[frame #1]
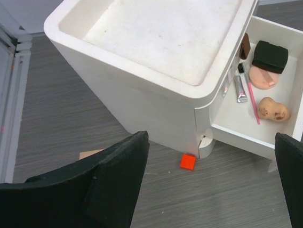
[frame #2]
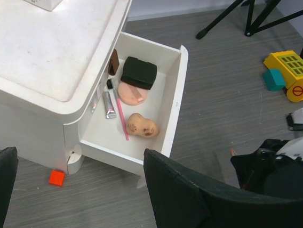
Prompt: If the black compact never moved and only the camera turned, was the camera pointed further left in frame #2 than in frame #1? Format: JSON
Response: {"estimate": "no"}

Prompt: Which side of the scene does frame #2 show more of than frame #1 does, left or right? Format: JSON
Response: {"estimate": "right"}

